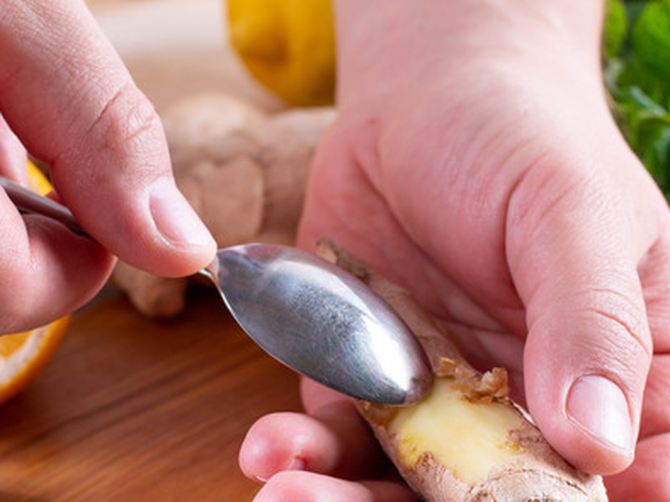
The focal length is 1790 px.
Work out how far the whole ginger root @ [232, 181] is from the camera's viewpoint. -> Roughly 517 millimetres.
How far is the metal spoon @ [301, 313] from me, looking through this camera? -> Roughly 399 millimetres.
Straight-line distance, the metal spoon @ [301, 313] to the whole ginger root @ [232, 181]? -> Roughly 128 millimetres.
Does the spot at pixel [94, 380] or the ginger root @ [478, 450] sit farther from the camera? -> The spot at pixel [94, 380].
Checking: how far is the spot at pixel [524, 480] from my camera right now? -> Roughly 356 millimetres.
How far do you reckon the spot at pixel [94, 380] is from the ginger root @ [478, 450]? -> Roughly 158 millimetres.
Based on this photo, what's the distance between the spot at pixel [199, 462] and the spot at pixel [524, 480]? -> Roughly 125 millimetres.
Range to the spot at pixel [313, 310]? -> Roughly 399 millimetres.
